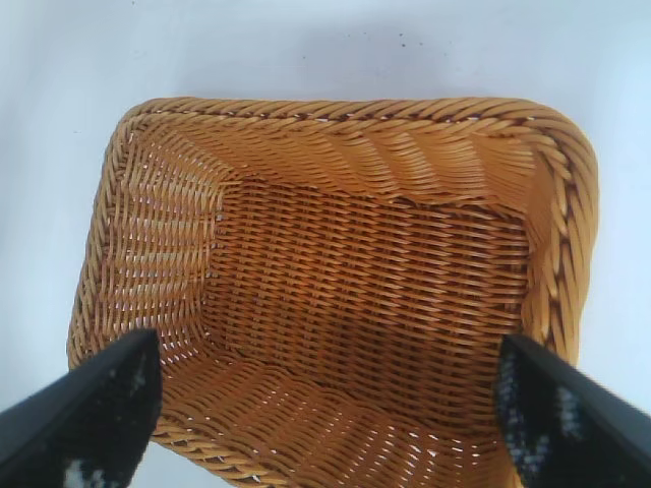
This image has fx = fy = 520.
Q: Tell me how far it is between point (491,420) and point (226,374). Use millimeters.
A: 162 millimeters
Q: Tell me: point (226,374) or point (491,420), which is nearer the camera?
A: point (491,420)
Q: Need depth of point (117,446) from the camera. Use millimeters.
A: 100 millimeters
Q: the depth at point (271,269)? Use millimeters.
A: 348 millimeters
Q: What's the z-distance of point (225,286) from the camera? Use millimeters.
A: 368 millimeters
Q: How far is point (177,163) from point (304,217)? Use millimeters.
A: 92 millimeters
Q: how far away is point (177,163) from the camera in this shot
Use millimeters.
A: 349 millimeters
